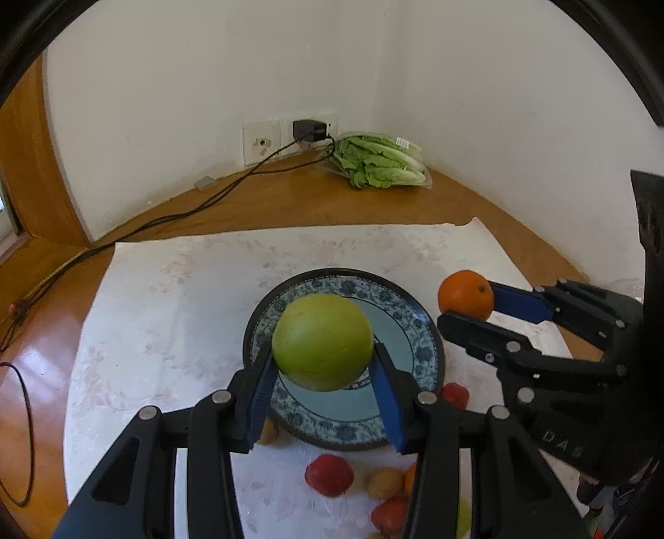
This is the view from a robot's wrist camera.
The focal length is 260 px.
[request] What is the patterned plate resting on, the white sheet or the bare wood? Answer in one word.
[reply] Sheet
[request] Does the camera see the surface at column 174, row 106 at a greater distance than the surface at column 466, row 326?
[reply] Yes
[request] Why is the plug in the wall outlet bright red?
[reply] The plug in the wall outlet is actually black, not red.
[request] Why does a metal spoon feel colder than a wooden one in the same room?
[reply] Metal conducts heat away from your hand faster than wood does, so it feels colder even at the same temperature.
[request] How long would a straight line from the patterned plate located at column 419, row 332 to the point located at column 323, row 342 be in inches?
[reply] ~6.4 inches
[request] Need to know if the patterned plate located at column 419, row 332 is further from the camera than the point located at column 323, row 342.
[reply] Yes
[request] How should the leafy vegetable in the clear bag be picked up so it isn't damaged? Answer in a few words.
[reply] Gently, without crushing the leaves
